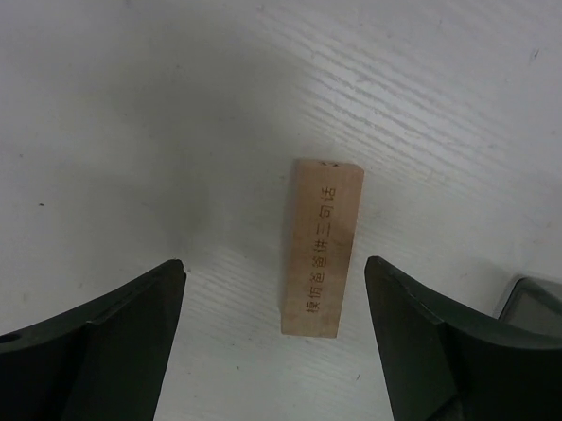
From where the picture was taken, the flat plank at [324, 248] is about 151 millimeters away.
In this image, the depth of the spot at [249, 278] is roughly 169 millimeters.
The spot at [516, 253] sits 168 millimeters from the camera.
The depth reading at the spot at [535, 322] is 157 millimeters.
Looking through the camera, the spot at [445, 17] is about 138 millimeters away.
